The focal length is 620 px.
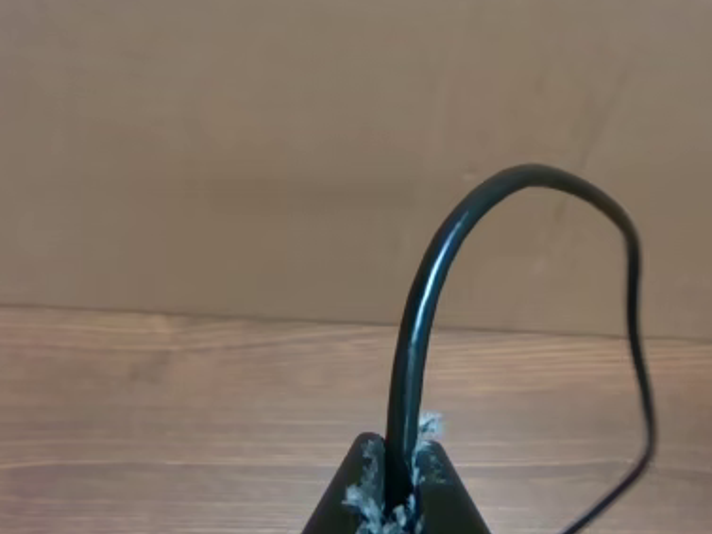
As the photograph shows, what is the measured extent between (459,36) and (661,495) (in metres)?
0.480

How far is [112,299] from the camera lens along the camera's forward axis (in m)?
0.657

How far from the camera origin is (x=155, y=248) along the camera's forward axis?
599mm

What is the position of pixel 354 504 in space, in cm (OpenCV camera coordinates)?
(0.0, 2.7, 7.1)

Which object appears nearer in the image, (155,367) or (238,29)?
(238,29)

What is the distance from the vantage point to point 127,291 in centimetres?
64.8

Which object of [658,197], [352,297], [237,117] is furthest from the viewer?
[352,297]

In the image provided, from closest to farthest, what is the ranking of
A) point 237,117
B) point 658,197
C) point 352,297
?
point 237,117, point 658,197, point 352,297

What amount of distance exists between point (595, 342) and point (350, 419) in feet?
1.005

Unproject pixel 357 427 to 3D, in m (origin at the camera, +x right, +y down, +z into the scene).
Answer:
(0.003, 0.158, 0.612)

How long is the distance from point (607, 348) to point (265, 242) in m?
0.412

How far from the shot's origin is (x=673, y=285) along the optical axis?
63.4cm

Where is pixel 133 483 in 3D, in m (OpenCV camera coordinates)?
(-0.196, 0.192, 0.563)

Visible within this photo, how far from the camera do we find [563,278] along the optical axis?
0.627 meters

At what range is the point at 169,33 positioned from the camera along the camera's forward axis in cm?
43.5

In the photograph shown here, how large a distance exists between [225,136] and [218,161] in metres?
0.027

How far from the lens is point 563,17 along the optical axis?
0.417 meters

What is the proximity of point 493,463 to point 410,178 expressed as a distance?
29.3 centimetres

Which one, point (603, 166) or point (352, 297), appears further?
point (352, 297)

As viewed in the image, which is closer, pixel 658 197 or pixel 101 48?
pixel 101 48

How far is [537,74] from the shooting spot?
45.1 centimetres

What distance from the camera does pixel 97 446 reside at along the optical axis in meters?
0.582

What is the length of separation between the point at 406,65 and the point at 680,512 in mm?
498
